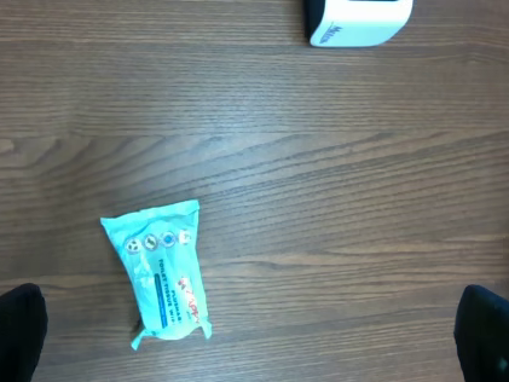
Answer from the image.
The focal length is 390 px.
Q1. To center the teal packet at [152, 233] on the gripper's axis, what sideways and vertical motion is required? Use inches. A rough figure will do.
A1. 3 in to the left, then 5 in down

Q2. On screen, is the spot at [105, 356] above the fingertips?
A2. no

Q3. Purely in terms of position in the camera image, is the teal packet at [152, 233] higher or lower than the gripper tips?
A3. higher

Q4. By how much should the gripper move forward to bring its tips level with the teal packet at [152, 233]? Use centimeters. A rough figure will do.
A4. 22 cm

